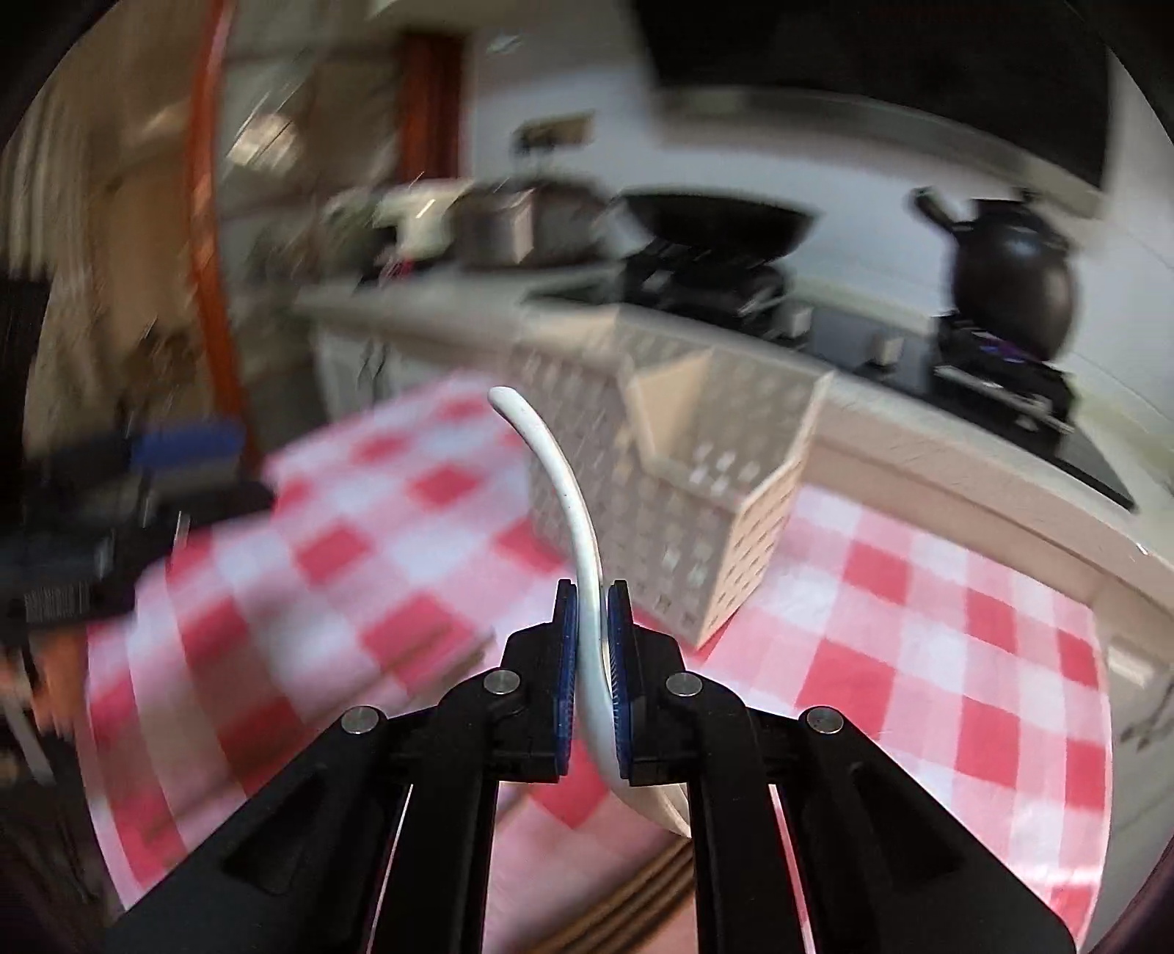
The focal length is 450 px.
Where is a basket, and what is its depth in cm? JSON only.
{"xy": [687, 442], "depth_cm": 26.1}
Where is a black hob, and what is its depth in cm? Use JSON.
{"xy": [845, 339], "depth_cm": 47.9}
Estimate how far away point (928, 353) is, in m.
0.489
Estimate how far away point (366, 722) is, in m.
0.064
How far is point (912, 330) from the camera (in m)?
0.633
